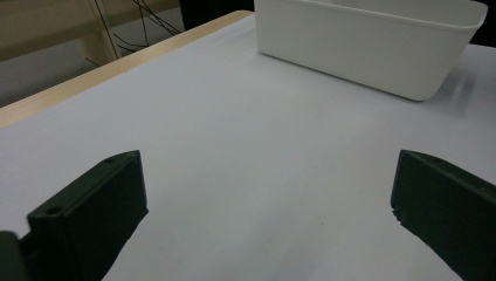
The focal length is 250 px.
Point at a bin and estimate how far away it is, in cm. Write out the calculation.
Pixel: (363, 53)
Edge pixels: (259, 50), (463, 50)
Size in the image = 463 - 259 = 204 px
True size ≈ 26.2 cm
Distance from the camera = focal length * true size / size in the image = 250 * 26.2 / 204 = 32.1 cm
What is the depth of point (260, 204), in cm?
21.7
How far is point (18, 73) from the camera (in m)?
1.756
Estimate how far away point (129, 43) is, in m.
1.954
